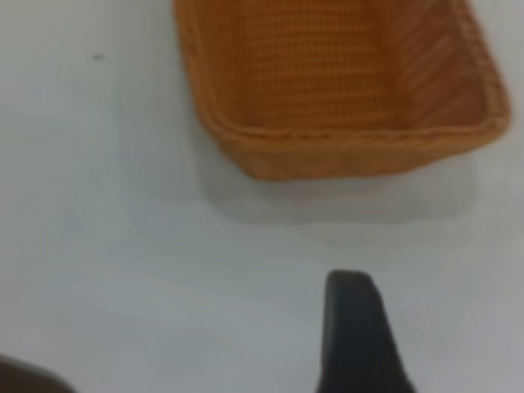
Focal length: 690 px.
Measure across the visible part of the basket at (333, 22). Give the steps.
Actual size ≈ 20.0 cm
Opposite edges: (177, 26), (473, 13)
Apparent size = √((473 - 177)² + (26 - 13)²) = 296 px
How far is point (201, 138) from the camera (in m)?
0.515
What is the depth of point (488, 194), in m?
0.496
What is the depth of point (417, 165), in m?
0.458
